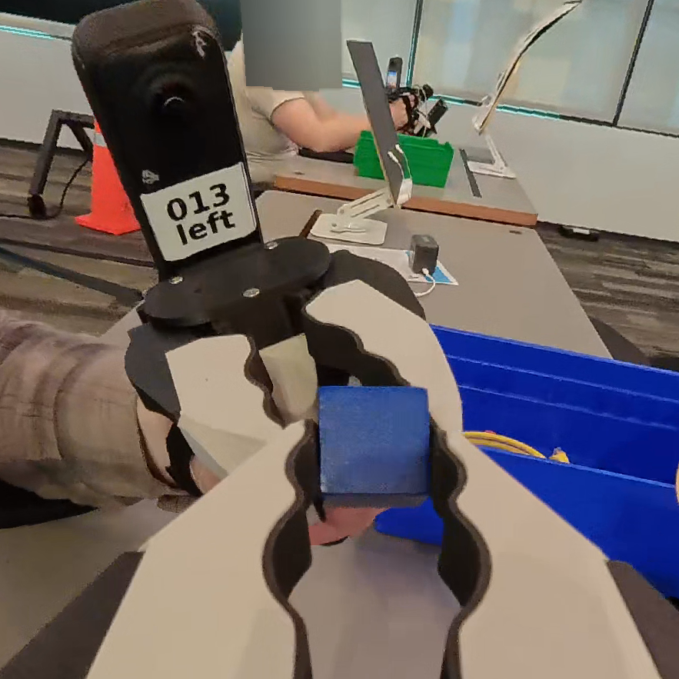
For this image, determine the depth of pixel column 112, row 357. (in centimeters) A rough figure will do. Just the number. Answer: 42
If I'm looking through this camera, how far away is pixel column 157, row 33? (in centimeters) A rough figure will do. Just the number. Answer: 22
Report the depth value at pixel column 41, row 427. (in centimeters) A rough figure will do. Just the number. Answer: 40
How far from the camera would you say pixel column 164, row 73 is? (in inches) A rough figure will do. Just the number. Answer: 9
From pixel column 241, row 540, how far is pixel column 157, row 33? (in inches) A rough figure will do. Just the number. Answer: 7
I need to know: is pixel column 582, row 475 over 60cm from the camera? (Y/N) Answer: N
